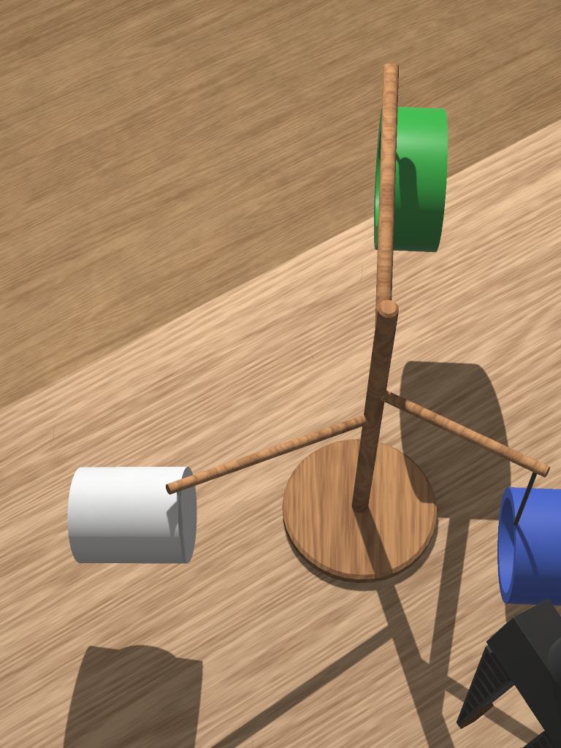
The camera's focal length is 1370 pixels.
<question>Which of these is closer to the viewer: the mug at (131, 516) or point (457, 575)?
Options: the mug at (131, 516) | point (457, 575)</question>
<answer>the mug at (131, 516)</answer>
<question>Can you tell if point (174, 458) is closer to the camera than point (482, 97)?
Options: No | Yes</question>
<answer>Yes</answer>
<question>Point (556, 24) and point (357, 440): which one is nearer to the camera?
Options: point (357, 440) | point (556, 24)</question>
<answer>point (357, 440)</answer>
<question>what is distance of point (321, 492) to the camera
Options: 4.99 m | 1.20 m | 10.21 m | 2.44 m</question>
<answer>1.20 m</answer>
<question>How much distance separates the camera from point (425, 78)?
Options: 0.29 m | 0.59 m | 1.20 m | 2.44 m</question>
<answer>2.44 m</answer>
<question>How far apart, point to point, are the mug at (131, 516) and point (556, 24)?
Options: 1.80 m | 3.05 m</question>
<answer>1.80 m</answer>
